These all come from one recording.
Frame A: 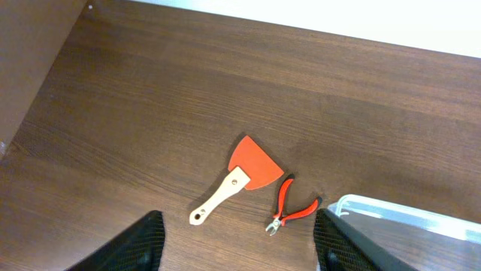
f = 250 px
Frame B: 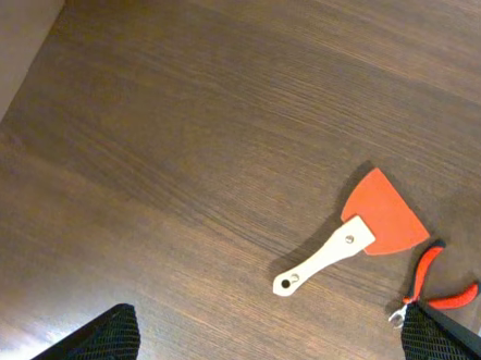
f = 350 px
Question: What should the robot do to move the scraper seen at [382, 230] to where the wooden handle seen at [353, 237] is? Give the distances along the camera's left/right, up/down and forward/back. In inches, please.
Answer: left by 1.4; down by 0.3; back by 0.0

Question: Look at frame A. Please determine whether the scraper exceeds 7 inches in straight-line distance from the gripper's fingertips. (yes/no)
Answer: Yes.

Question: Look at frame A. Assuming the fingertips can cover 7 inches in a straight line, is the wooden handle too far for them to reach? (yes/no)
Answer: Yes.

